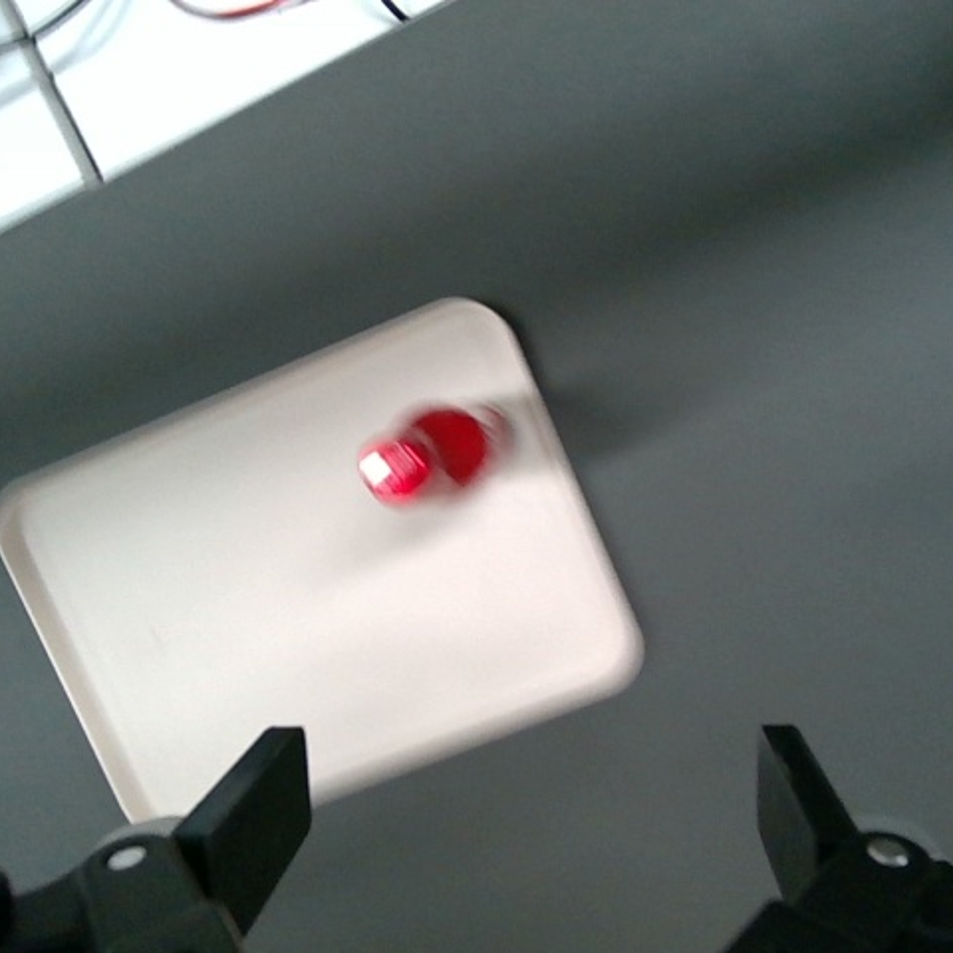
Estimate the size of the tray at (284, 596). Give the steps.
Actual size ~ 37.6 cm
Edge pixels: (65, 692), (575, 476)
Apparent size = sqrt((575 - 65)**2 + (692 - 476)**2) = 554 px
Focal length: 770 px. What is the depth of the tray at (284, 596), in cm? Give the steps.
Depth = focal length * actual size / apparent size = 770 * 37.6 / 554 = 52.3 cm
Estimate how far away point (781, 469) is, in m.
0.479
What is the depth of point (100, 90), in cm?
48.3
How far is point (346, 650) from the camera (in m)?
0.501
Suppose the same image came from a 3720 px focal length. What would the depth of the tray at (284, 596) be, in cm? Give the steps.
Depth = focal length * actual size / apparent size = 3720 * 37.6 / 554 = 252.5 cm
